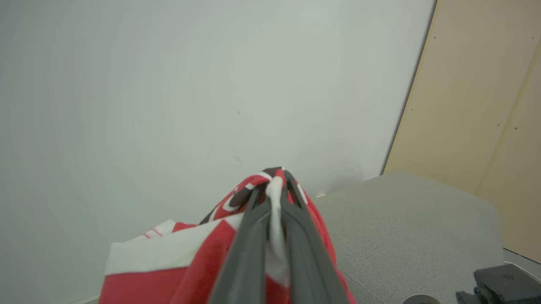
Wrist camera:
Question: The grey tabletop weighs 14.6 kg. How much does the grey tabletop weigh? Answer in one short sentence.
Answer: The grey tabletop weighs 14.6 kg.

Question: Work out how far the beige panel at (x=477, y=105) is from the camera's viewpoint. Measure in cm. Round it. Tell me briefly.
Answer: I'd estimate 95 centimetres.

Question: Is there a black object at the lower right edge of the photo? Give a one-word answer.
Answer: Yes

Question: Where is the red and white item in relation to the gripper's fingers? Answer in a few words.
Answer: Between the fingers

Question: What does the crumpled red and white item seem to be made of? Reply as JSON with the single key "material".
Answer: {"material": "fabric"}

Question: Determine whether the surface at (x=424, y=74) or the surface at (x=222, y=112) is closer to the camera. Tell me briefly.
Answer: I'd say the surface at (x=222, y=112).

